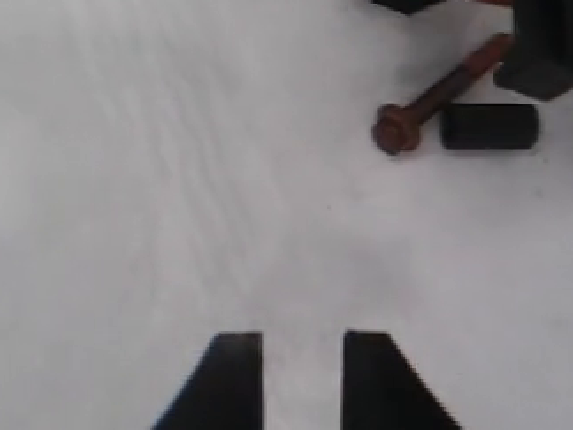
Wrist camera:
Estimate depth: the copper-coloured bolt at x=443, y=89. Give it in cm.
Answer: Close to 32.7 cm.
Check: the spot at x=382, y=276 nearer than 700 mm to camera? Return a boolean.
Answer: True
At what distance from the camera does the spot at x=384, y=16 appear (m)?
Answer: Roughly 0.345 m from the viewpoint.
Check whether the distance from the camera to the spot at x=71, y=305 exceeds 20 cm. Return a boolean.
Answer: True
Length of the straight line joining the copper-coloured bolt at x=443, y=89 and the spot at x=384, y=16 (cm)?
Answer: About 4.1 cm apart.
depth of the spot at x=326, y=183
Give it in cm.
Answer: That's 32.0 cm.
